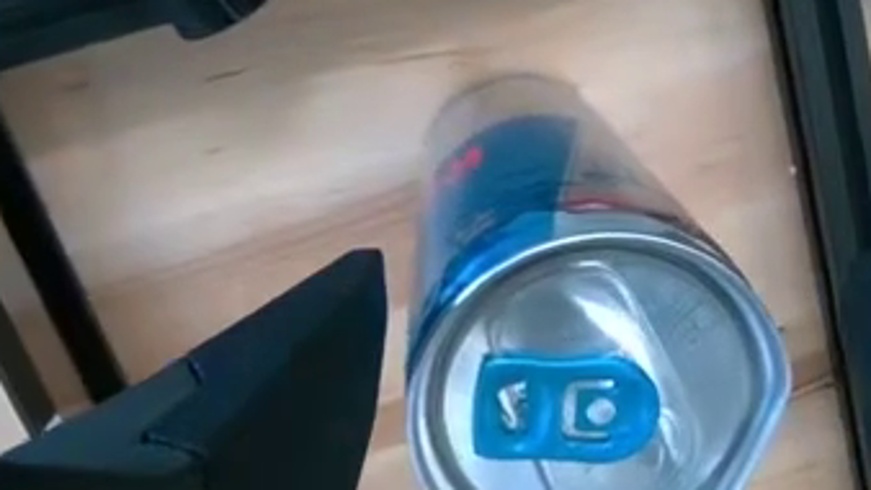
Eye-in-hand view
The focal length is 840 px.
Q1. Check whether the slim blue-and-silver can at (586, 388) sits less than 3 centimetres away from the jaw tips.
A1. yes

